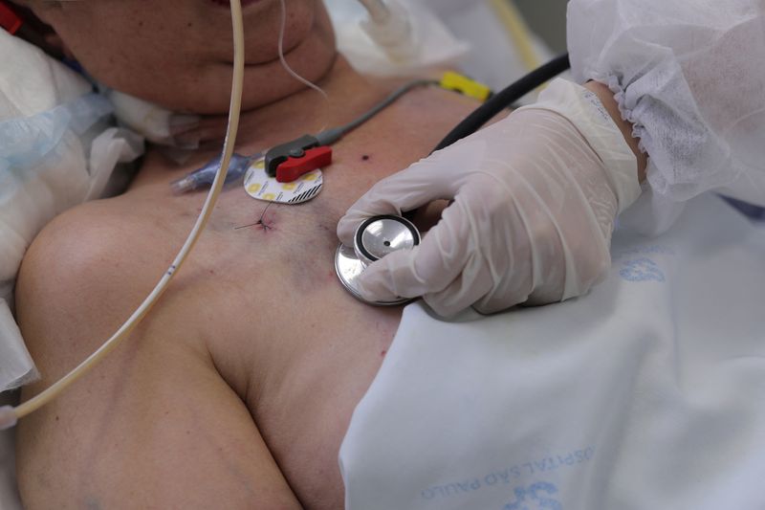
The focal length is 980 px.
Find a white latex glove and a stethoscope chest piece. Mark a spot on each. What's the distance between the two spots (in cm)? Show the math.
White latex glove: pixel (510, 209), depth ≈ 46.6 cm
Stethoscope chest piece: pixel (374, 250), depth ≈ 49.8 cm
Offset across the image ≈ 6.7 cm
Depth offset = 49.8 - 46.6 = 3.2 cm
Distance = √(offset across the image² + depth offset²) = √(6.7² + 3.2²) = 7.4 cm
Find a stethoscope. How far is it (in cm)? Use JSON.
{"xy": [402, 228], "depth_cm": 50.4}
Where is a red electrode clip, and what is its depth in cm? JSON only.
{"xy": [303, 164], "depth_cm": 56.3}
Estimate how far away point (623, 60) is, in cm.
53.3
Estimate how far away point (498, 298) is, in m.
0.488
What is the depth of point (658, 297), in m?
0.506
